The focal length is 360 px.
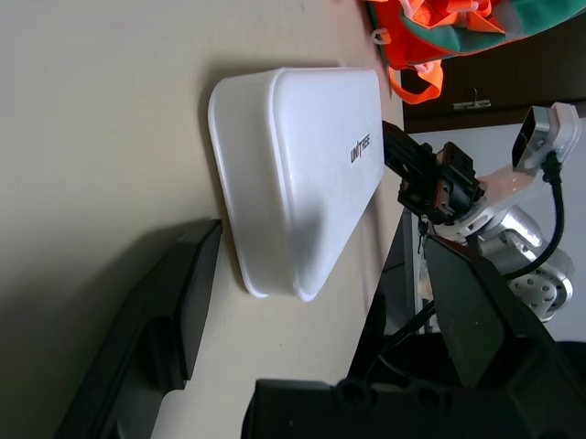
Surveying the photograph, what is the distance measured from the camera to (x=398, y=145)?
321 mm

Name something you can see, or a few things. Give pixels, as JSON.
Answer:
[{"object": "pencil case", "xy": [302, 182]}]

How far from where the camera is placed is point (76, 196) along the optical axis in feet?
0.280

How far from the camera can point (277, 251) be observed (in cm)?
12.7

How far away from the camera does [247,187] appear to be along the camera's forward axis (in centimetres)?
12.5
